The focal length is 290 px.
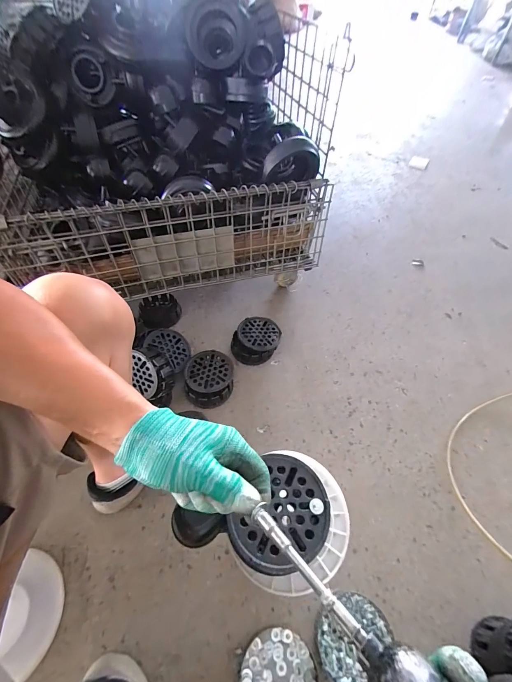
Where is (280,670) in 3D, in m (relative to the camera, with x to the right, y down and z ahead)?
(0.042, 0.574, 0.511)

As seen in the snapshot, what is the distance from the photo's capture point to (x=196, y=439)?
25.9 centimetres

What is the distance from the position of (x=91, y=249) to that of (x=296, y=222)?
51.1 centimetres

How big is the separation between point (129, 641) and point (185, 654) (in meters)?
0.105

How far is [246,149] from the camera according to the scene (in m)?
0.840

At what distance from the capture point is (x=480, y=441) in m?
0.748

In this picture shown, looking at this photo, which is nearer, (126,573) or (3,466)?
(3,466)

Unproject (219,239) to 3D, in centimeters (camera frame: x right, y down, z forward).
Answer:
(-9.1, -25.4, 73.4)

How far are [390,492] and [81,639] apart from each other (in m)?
0.673

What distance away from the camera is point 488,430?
0.765m

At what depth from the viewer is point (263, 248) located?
2.698 feet

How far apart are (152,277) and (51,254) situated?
21.6 cm

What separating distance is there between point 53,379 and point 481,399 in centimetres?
100.4

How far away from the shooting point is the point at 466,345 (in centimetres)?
94.7

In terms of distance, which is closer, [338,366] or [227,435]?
[227,435]

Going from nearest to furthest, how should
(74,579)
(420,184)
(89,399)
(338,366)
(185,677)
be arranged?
(89,399), (185,677), (74,579), (338,366), (420,184)

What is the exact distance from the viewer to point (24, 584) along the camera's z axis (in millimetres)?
537

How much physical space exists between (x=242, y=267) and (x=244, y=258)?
0.031 m

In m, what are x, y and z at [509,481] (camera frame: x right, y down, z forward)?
(0.605, 0.334, 0.698)

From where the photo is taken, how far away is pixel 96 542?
608mm

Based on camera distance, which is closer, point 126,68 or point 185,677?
point 185,677

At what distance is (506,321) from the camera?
1.027 meters

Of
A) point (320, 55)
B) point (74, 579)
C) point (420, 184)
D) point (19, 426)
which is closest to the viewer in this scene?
point (19, 426)
